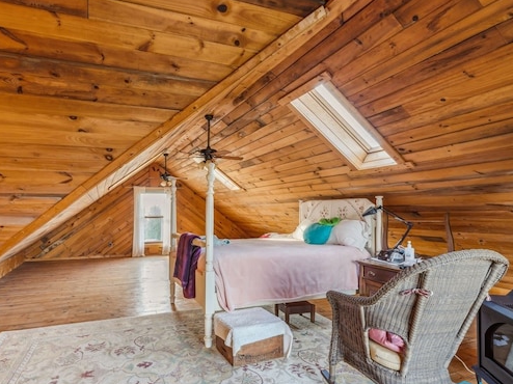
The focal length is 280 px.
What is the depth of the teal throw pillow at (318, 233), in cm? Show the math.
Opposite edges: (303, 233), (331, 233)
Physical size ≈ 36.9 cm
Apparent size = 331 - 303 = 28 px
Distance from the camera = focal length × physical size / apparent size = 280 × 36.9 / 28 = 369.0 cm
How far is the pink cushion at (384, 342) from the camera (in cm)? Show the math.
Opposite edges: (368, 331), (405, 347)
Physical size ≈ 22.4 cm
Apparent size = √((405 - 368)² + (347 - 331)²) = 40 px
Distance from the camera = focal length × physical size / apparent size = 280 × 22.4 / 40 = 156.8 cm
